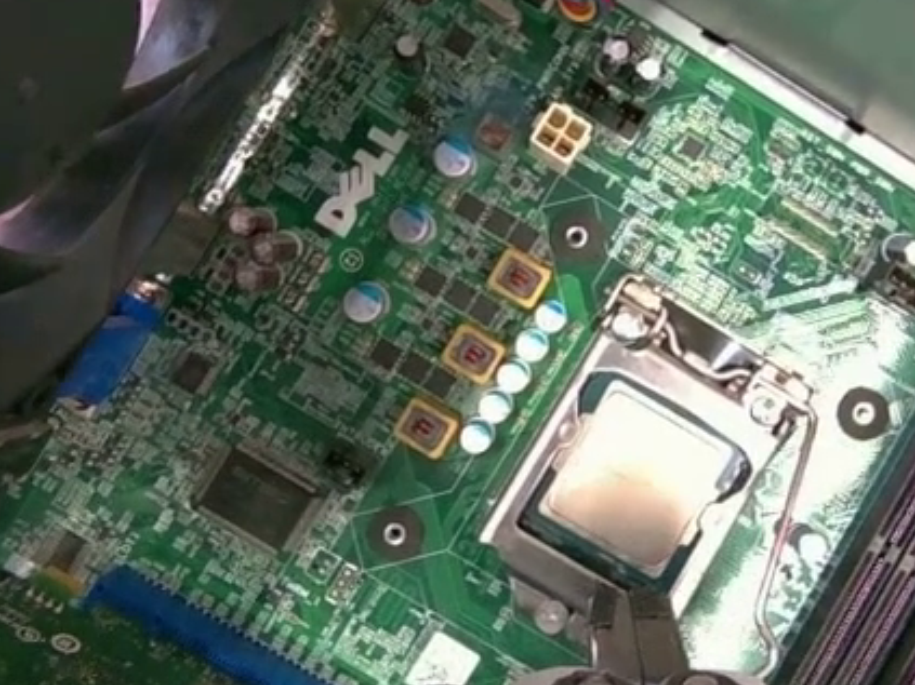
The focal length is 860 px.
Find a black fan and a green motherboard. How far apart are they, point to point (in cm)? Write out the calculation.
Black fan: at (68, 93), depth ≈ 9.6 cm
Green motherboard: at (303, 457), depth ≈ 18.5 cm
Offset in the image plane ≈ 5.8 cm
Depth offset = 18.5 − 9.6 = 8.9 cm
Total distance = √(offset in the image plane² + depth offset²) = √(5.8² + 8.9²) = 10.6 cm
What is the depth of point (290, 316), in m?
0.186
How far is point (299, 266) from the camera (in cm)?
18.6
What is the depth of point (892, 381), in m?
0.194
